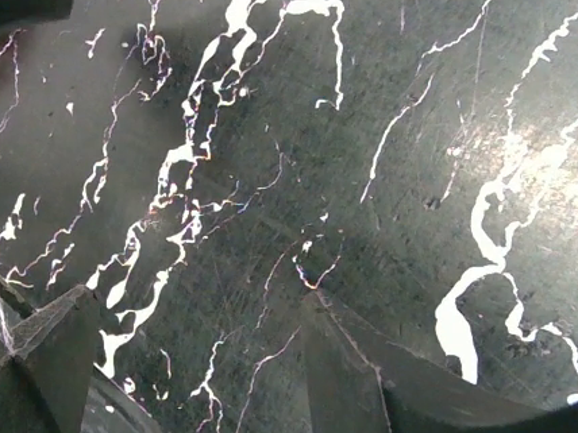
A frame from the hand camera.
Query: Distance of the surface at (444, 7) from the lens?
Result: 22.7cm.
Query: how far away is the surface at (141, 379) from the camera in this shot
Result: 25.9cm.
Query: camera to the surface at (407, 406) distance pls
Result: 7.2cm.
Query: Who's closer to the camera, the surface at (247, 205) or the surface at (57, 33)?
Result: The surface at (247, 205).
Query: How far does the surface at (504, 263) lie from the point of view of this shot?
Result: 21.1cm.
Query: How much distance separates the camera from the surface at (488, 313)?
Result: 21.1cm.
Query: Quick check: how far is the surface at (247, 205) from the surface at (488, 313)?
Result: 10.2cm.
